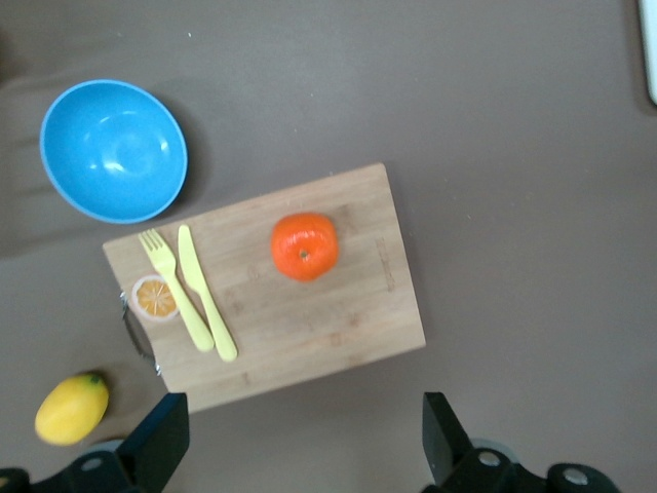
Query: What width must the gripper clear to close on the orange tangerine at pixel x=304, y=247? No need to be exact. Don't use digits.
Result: Seven centimetres
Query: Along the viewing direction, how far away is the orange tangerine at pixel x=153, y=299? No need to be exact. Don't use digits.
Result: Forty-six centimetres
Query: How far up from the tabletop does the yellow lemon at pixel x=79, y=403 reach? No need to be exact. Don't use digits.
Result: Five centimetres
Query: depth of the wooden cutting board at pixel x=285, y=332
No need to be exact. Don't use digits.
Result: Forty-eight centimetres
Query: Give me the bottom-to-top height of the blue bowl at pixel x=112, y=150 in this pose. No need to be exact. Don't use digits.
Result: Five centimetres
